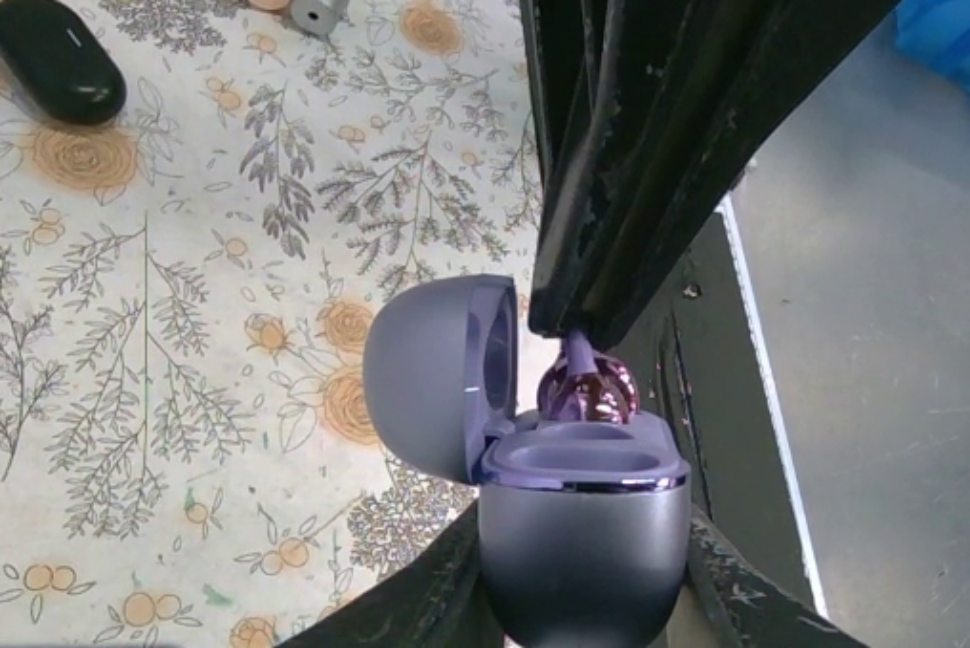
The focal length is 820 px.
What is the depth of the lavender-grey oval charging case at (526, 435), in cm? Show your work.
Real size ≈ 5.3 cm
Opposite edges: (428, 283), (654, 635)
Size in pixels = √((654 − 428)² + (635 − 283)²) = 418 px
Distance from the camera = focal length × real size ÷ size in pixels = 820 × 5.3 ÷ 418 = 10.4 cm
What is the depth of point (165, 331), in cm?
36.1
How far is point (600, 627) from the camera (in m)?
0.101
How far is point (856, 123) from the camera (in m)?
0.679
